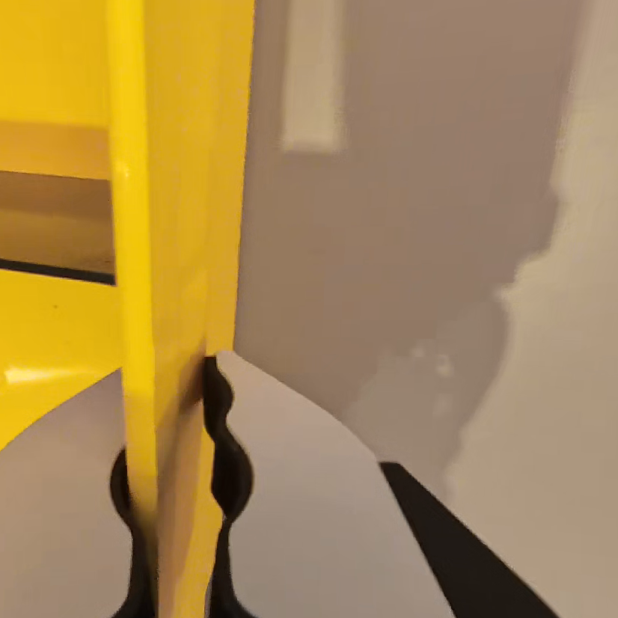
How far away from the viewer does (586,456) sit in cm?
18.6

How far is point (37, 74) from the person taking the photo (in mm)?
163

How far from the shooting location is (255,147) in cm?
16.9

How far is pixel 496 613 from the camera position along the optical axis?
0.241 ft
